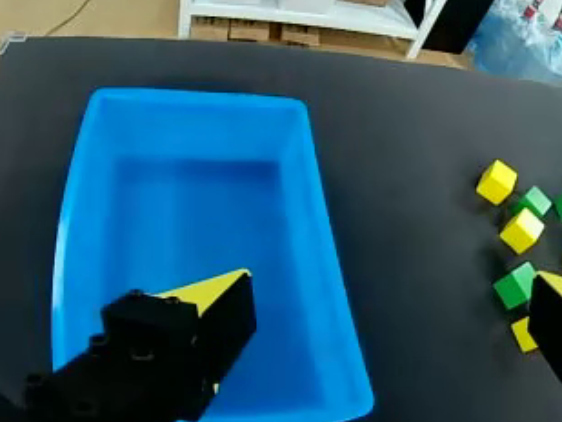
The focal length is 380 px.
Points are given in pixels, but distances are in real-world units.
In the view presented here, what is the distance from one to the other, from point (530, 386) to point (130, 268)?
1.113 feet

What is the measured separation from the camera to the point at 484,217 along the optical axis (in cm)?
35.3

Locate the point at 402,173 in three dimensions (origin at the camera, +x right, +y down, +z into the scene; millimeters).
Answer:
(120, -36, 363)

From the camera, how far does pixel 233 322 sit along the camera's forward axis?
11.3cm

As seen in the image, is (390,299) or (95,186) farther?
(390,299)

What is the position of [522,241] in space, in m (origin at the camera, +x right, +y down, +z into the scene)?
(0.233, 0.038, 0.323)

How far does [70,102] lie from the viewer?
1.075 feet

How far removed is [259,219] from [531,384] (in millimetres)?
278

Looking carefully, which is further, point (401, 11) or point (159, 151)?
point (401, 11)

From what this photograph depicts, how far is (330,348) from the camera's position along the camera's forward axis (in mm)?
230

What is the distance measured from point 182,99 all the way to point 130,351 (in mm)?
229

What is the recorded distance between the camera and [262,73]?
396 millimetres

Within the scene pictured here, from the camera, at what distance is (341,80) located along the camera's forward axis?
1.370ft

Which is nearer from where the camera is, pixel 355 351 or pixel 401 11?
pixel 355 351

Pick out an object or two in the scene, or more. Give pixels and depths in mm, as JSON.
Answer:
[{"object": "cubes", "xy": [522, 231], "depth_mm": 319}]

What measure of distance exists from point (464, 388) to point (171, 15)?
1777 mm

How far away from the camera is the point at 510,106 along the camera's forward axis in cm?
46.6

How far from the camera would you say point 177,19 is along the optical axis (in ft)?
5.10
